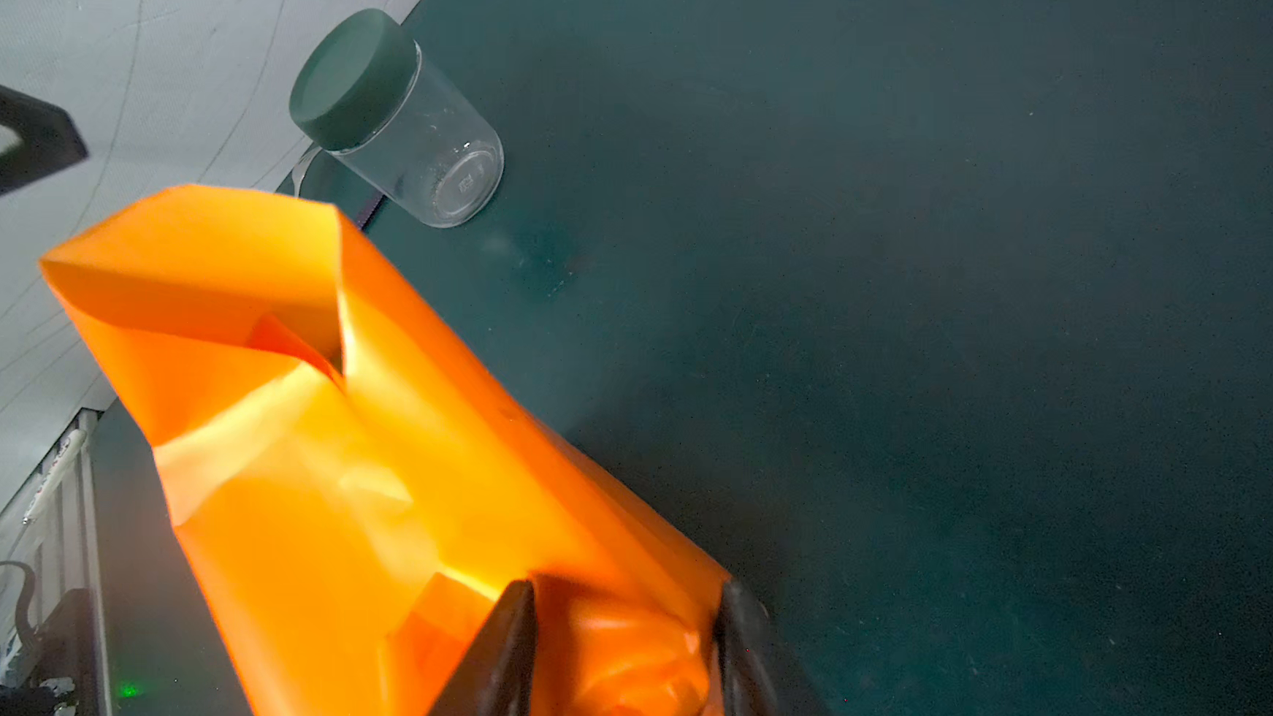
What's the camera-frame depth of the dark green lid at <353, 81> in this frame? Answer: 27.6 centimetres
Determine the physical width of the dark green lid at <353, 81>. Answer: 8.1 centimetres
